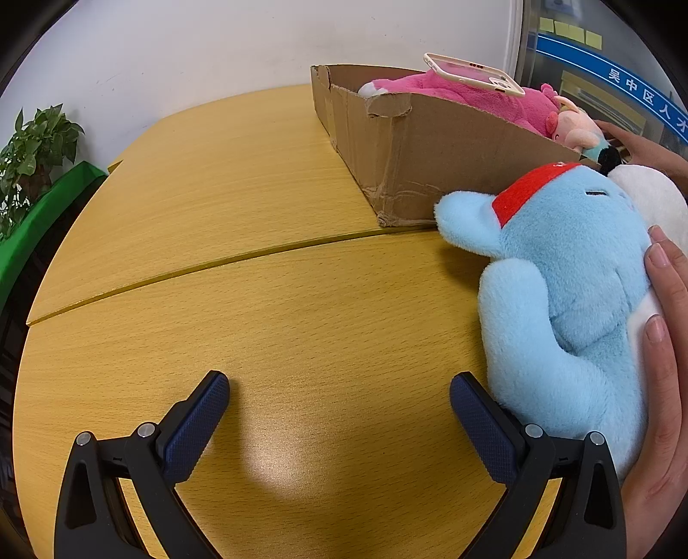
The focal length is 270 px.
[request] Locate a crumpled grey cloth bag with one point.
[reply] no crumpled grey cloth bag in this image
